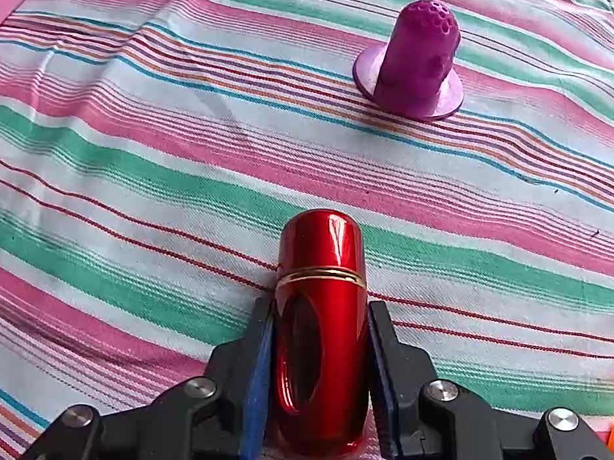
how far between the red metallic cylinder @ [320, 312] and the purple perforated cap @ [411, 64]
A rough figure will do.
The distance is about 5 inches.

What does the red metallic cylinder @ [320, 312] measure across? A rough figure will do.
Roughly 1 inch.

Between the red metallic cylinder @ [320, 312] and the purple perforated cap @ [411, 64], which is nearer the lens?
The red metallic cylinder, I think.

